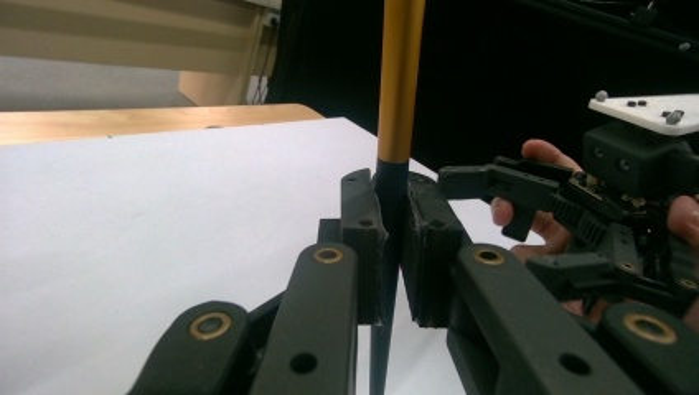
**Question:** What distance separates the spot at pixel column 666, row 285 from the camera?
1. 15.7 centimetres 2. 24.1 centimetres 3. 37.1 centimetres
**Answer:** 1

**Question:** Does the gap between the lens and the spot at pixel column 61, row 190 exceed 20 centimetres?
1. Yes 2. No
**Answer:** 1

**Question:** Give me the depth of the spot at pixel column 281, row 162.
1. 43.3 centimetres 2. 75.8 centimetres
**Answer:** 1

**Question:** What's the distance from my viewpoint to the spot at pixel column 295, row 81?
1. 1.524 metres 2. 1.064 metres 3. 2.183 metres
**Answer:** 1

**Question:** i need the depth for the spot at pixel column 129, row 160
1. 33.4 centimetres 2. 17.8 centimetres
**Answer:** 1

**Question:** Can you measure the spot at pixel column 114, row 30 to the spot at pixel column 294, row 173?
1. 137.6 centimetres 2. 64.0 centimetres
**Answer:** 1

